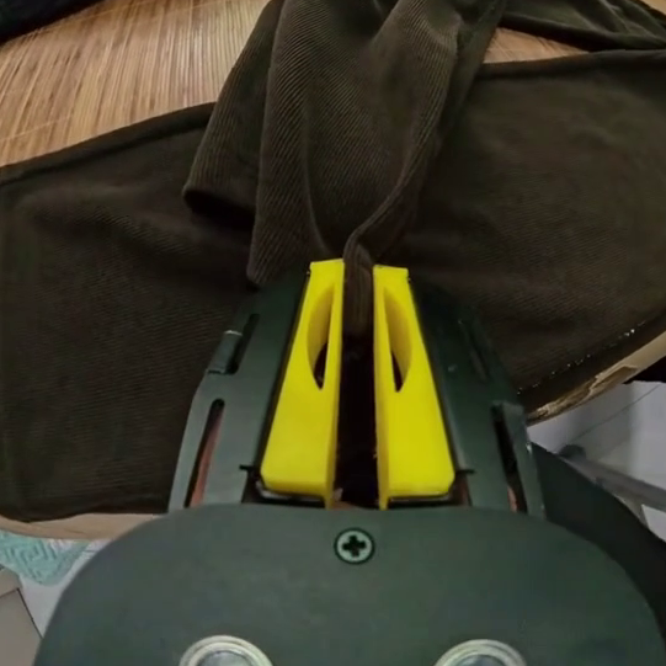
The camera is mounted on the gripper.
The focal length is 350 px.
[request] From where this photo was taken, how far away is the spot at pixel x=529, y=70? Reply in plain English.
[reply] Somewhere near 253 millimetres.
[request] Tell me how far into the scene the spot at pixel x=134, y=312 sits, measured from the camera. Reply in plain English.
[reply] Depth: 205 millimetres.
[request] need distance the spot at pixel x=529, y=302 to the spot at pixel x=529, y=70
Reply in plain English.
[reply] Best guess: 257 millimetres.
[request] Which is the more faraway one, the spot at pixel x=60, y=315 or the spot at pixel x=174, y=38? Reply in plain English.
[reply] the spot at pixel x=174, y=38
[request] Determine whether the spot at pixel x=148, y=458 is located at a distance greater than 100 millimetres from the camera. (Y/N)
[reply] Y
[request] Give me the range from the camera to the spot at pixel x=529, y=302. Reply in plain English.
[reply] The depth is 221 millimetres.
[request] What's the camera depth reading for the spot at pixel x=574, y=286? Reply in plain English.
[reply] Maybe 225 millimetres.
